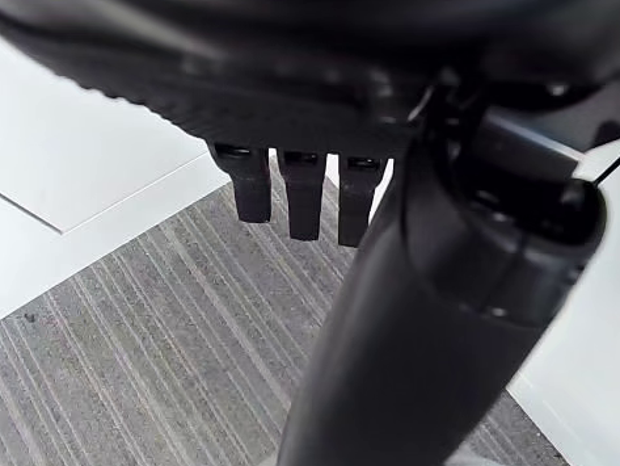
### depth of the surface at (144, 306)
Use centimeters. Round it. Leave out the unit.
76

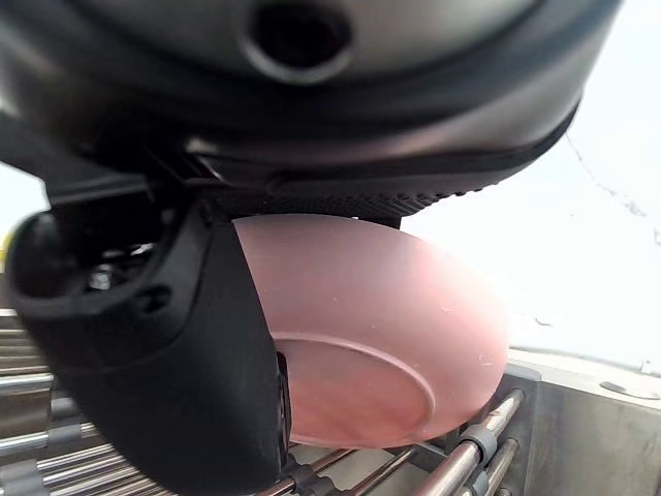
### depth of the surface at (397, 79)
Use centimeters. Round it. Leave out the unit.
4

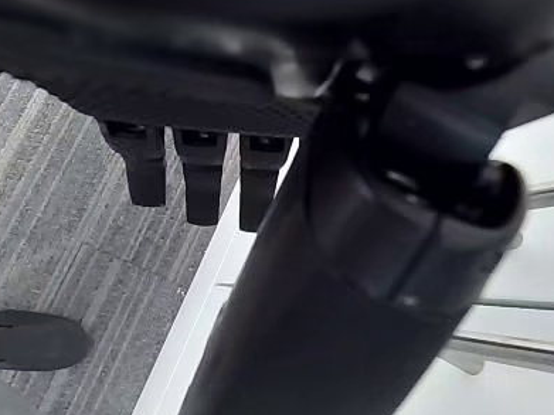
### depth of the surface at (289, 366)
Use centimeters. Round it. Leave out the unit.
6

